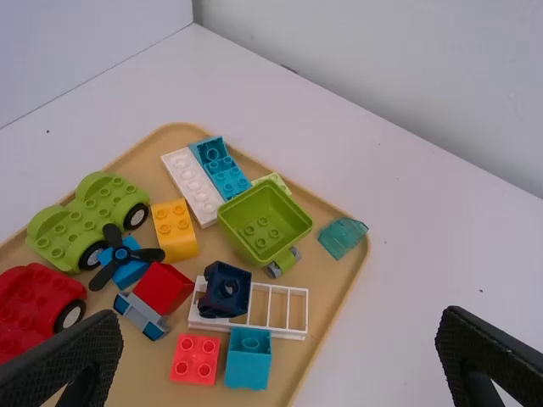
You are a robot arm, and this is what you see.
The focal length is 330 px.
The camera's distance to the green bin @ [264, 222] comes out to 313 mm.
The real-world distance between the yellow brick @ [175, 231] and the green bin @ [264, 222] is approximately 81 mm.
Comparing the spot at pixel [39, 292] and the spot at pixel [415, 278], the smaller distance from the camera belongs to the spot at pixel [39, 292].
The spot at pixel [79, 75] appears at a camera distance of 413 mm.
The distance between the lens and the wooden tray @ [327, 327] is 288 mm.
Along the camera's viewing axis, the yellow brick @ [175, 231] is 295 mm out.
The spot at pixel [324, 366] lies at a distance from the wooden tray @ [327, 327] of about 31 mm.
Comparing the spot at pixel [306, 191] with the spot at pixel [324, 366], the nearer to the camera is the spot at pixel [324, 366].
